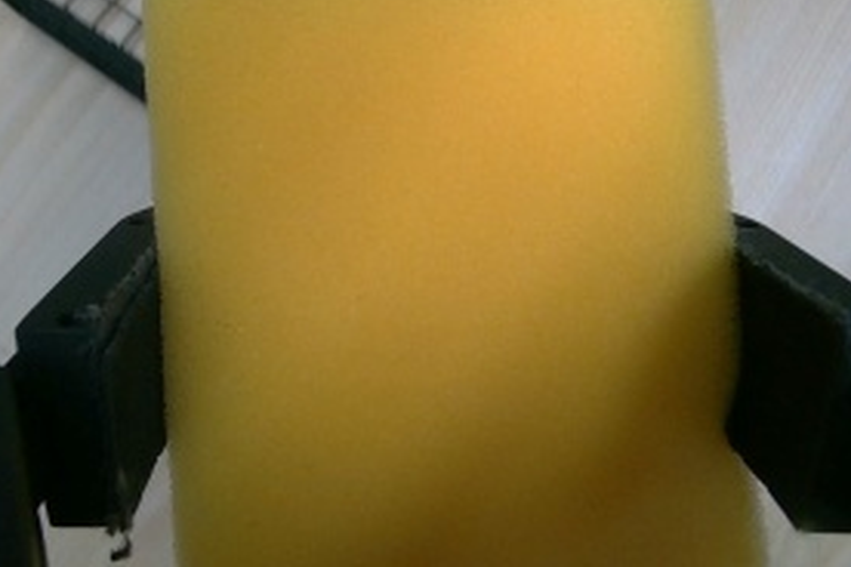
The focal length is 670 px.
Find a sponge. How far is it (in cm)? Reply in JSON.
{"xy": [442, 220], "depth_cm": 7.9}
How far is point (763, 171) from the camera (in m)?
0.23
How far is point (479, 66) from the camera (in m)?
0.08
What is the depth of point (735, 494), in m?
0.08
